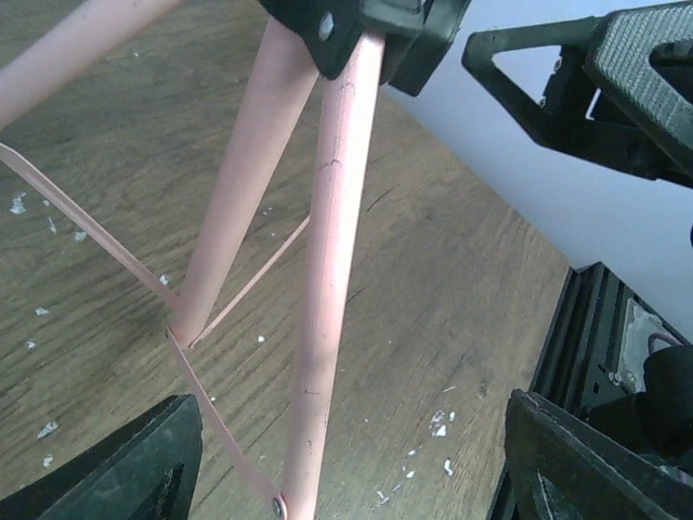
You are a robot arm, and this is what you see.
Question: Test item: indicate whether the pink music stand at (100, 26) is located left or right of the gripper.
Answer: Left, I think.

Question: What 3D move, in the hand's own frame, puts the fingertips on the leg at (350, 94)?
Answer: You'd move 0.1 centimetres left, 6.5 centimetres up and 4.0 centimetres forward.

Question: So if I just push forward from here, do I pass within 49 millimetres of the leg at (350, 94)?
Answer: No.

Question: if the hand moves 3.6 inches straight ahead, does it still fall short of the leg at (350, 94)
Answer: No.

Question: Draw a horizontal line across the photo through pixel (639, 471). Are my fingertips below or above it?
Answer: In the photo, the fingertips are above pixel (639, 471).

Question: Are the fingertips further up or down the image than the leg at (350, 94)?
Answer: The fingertips are further down in the image.

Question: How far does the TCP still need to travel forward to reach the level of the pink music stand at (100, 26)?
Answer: Still 8.2 centimetres.

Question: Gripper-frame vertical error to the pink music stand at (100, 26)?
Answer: You'd move 8.4 centimetres up.

